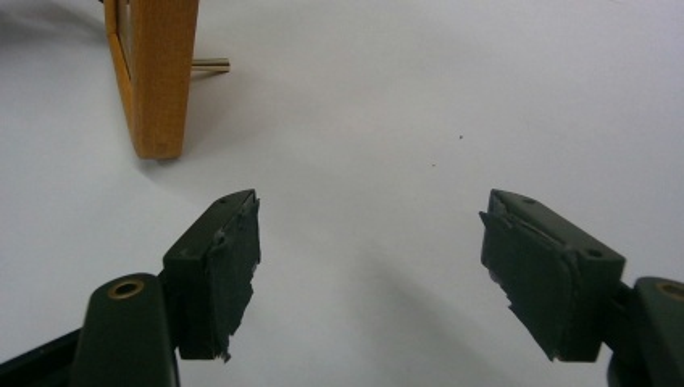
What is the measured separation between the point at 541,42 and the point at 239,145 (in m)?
0.206

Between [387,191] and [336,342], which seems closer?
[336,342]

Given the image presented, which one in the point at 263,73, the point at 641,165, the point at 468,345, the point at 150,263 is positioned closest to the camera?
the point at 468,345

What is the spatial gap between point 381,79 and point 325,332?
0.492 ft

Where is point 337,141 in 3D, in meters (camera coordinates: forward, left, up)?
(0.185, 0.002, 0.027)

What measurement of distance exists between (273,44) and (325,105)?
0.241 feet

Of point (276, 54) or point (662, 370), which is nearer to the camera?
point (662, 370)

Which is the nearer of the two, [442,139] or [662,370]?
[662,370]

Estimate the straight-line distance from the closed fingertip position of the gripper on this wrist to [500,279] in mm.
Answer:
42

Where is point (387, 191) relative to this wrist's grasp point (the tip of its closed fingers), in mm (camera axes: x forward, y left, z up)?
(53, -13, 8)

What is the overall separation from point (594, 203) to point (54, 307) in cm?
23.4

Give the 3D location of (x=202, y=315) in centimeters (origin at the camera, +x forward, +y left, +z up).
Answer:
(6.9, 2.7, -2.4)

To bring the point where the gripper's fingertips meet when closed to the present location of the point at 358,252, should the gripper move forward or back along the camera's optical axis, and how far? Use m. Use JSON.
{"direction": "forward", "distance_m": 0.036}

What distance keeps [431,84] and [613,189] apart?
10.8 centimetres

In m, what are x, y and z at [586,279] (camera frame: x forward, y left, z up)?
(0.065, -0.046, -0.016)

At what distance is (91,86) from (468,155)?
0.756 ft

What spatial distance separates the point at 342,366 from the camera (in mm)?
123

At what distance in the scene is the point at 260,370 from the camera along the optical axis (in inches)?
4.85

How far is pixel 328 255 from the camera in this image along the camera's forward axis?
148 mm

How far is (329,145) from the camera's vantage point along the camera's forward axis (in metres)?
0.183

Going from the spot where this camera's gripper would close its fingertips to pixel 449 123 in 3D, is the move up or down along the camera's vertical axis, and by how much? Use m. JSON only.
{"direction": "up", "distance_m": 0.044}

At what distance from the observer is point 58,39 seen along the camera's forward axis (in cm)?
25.0

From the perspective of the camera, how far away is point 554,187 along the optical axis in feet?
0.539

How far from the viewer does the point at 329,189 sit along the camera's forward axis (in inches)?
6.57

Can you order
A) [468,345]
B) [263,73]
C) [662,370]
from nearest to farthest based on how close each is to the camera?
[662,370] < [468,345] < [263,73]

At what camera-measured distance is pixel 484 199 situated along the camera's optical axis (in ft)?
0.531

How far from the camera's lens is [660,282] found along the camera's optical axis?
0.063m
